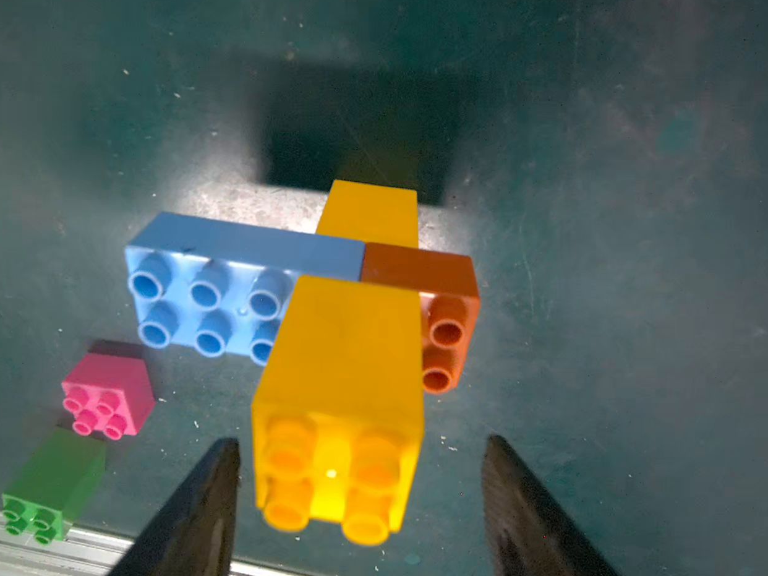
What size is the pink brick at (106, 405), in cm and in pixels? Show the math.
True size ≈ 3.8 cm
Endpoints: (103, 432), (113, 355)
Size in pixels = √((113 − 103)² + (432 − 355)²) = 78 px
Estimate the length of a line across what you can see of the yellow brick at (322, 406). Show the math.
True size ≈ 3.2 cm
Endpoints: (255, 395), (423, 424)
Size in pixels = √((423 − 255)² + (424 − 395)²) = 170 px
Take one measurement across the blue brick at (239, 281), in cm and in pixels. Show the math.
True size ≈ 3.5 cm
Endpoints: (229, 352), (248, 225)
Size in pixels = √((248 − 229)² + (352 − 225)²) = 128 px
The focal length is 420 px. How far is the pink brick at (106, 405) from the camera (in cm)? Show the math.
Distance = focal length × true size ÷ size in pixels = 420 × 3.8 ÷ 78 = 20.5 cm
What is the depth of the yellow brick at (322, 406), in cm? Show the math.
Distance = focal length × true size ÷ size in pixels = 420 × 3.2 ÷ 170 = 7.9 cm
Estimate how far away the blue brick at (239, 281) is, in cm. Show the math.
Distance = focal length × true size ÷ size in pixels = 420 × 3.5 ÷ 128 = 11.5 cm
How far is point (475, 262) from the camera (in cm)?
16.8
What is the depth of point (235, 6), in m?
0.137
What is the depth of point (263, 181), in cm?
16.3
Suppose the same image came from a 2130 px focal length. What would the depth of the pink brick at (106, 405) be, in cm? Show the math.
Distance = focal length × true size ÷ size in pixels = 2130 × 3.8 ÷ 78 = 103.8 cm
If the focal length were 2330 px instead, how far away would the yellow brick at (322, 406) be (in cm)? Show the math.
Distance = focal length × true size ÷ size in pixels = 2330 × 3.2 ÷ 170 = 43.9 cm
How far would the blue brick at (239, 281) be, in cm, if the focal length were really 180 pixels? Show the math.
Distance = focal length × true size ÷ size in pixels = 180 × 3.5 ÷ 128 = 4.9 cm
